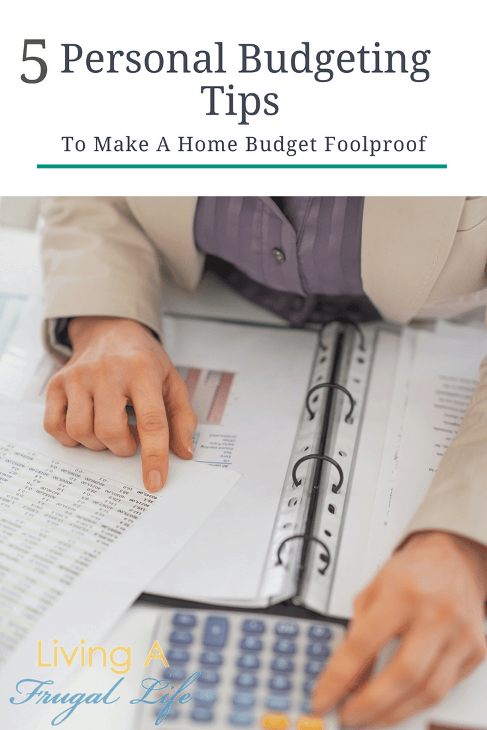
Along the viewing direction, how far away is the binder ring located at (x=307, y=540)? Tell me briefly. About 0.609 m from the camera.
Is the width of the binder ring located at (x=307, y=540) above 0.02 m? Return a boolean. true
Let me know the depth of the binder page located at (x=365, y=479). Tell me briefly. I'd estimate 0.664 m.
